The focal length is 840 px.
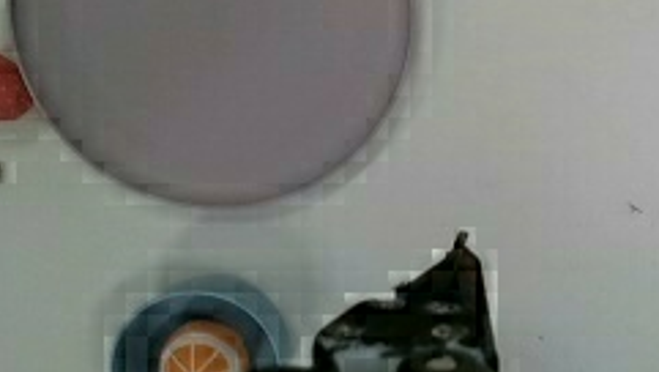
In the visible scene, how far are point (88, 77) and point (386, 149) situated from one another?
184 mm

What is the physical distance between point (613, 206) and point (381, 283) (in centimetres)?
15.2

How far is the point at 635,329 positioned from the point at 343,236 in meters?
0.19

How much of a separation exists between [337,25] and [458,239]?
15.1 centimetres

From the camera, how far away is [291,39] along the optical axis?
0.52m

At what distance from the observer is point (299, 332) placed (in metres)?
0.53

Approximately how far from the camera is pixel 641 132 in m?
0.51

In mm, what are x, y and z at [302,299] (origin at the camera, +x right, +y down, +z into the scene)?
(-16, 70, 532)

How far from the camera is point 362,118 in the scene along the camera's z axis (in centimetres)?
51.7

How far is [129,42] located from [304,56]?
106 mm

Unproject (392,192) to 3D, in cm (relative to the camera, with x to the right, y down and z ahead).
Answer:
(3.9, 0.4, 52.5)

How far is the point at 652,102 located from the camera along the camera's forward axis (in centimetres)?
50.9

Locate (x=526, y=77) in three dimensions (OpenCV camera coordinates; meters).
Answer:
(0.123, -0.067, 0.516)

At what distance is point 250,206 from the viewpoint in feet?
1.75

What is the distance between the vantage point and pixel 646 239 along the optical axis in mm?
509

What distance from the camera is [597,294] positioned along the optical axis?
0.51 m

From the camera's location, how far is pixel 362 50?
514 mm

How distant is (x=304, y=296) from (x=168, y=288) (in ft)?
0.28
